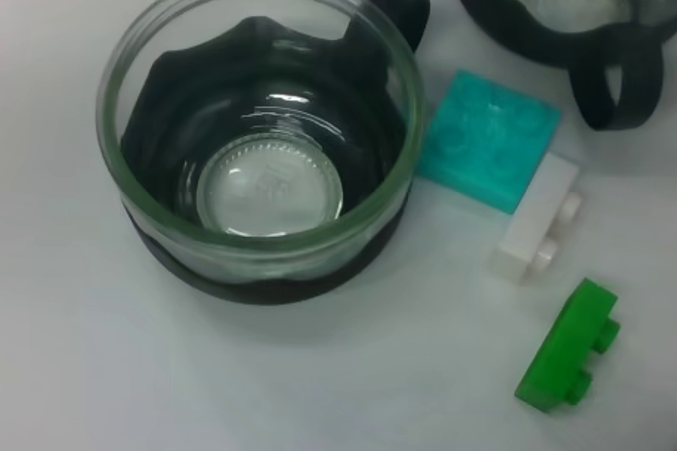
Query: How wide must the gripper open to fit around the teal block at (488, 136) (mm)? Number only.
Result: 31
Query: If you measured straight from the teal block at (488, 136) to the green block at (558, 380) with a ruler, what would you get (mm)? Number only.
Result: 71
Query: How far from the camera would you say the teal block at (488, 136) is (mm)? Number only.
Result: 247
